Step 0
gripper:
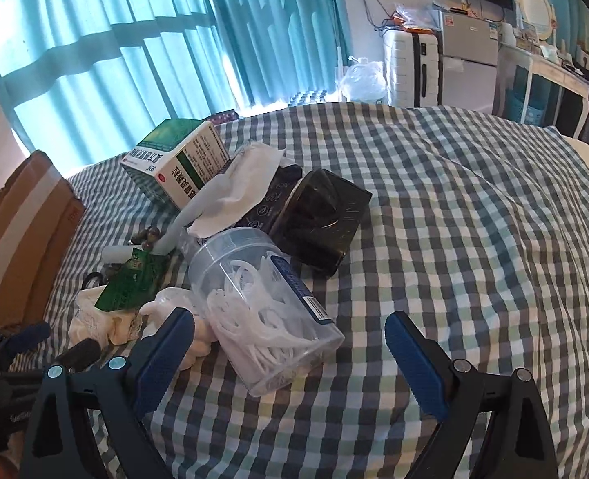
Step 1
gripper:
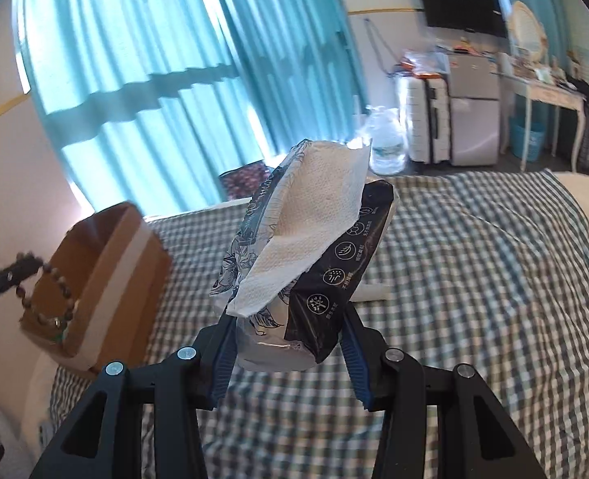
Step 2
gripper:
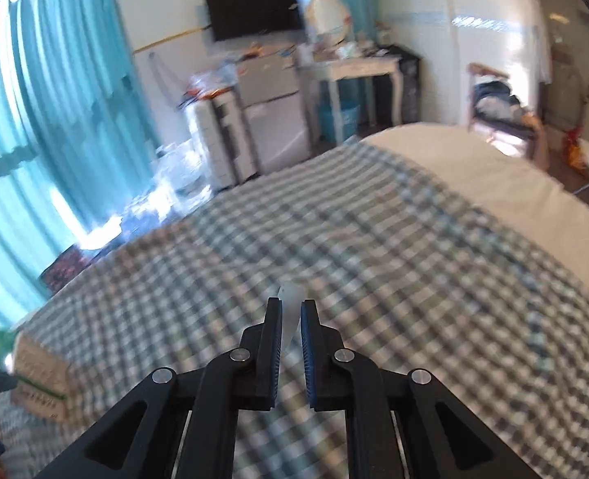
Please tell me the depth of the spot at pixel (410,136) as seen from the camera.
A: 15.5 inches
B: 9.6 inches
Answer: A
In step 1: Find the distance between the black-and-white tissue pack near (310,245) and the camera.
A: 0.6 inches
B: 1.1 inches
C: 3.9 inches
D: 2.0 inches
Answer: C
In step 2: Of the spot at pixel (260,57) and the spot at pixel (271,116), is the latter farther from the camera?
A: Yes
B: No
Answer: A
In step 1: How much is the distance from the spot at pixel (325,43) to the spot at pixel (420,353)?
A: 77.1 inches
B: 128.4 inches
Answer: A
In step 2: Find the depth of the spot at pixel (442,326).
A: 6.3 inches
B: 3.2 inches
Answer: A
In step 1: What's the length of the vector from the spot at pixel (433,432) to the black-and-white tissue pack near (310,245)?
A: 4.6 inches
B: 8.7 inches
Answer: B
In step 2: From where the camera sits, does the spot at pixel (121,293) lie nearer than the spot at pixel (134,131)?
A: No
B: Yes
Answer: B
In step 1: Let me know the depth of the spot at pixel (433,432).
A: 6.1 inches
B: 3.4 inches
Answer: A
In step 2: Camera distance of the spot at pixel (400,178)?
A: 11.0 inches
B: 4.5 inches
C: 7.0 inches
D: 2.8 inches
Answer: A
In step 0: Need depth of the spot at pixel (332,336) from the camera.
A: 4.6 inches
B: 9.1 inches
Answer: A
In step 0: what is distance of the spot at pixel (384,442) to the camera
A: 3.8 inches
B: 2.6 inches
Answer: A
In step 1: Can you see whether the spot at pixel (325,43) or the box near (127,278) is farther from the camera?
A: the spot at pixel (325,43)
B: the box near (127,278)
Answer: A
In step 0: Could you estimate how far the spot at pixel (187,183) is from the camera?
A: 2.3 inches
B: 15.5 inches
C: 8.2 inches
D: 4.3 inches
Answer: C
